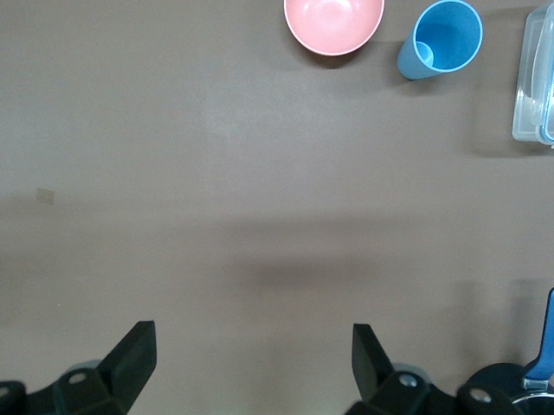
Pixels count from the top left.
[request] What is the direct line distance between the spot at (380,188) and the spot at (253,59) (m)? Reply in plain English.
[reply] I get 0.283 m.
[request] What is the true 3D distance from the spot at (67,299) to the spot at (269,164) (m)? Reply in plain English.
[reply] The distance is about 0.426 m.
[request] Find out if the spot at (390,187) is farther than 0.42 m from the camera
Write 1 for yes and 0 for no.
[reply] 1
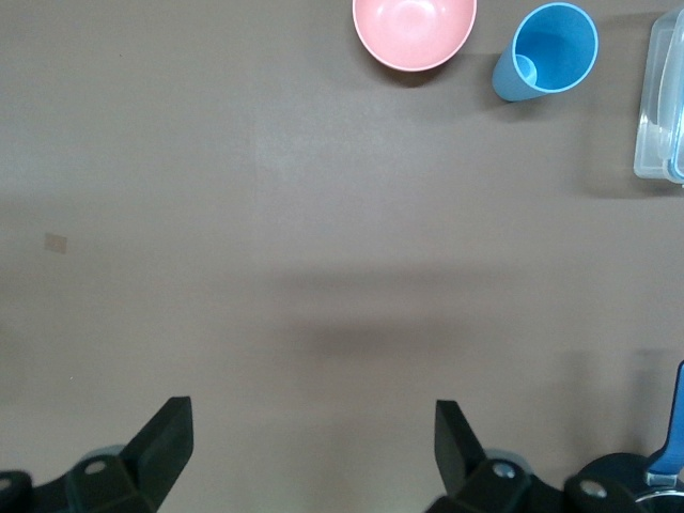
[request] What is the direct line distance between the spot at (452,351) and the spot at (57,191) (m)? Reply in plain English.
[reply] I get 0.569 m.
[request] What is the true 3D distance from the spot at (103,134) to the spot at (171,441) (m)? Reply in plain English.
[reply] The distance is about 0.521 m.
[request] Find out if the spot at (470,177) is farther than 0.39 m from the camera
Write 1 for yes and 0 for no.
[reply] 1
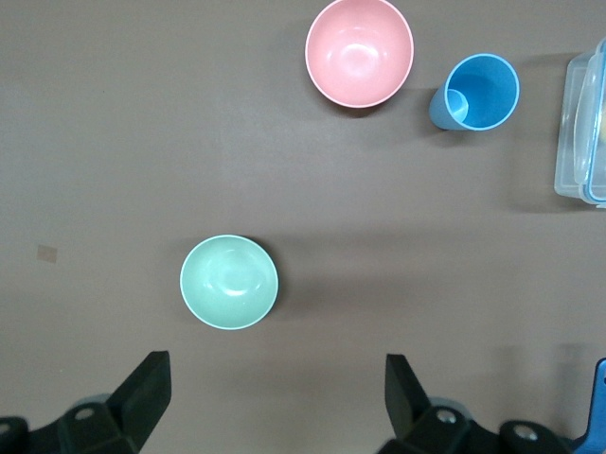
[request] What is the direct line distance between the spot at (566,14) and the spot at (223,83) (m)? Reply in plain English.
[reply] I get 0.475 m.
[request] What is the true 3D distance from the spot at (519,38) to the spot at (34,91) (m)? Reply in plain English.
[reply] The distance is about 0.686 m.
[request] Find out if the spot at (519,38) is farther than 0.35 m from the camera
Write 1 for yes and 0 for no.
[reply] 1
